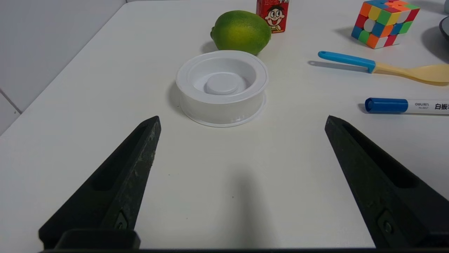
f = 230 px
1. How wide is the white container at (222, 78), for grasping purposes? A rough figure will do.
4 inches
